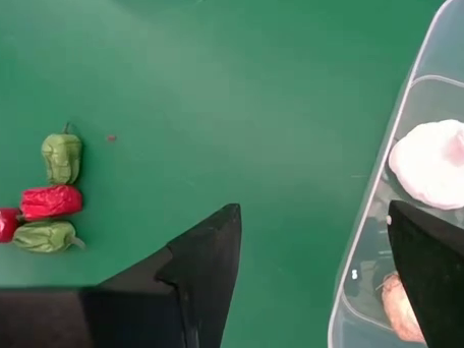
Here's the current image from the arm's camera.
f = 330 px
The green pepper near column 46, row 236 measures 22 mm across.
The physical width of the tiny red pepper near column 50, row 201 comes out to 20 mm.
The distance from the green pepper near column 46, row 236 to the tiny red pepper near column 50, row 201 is 23 mm.
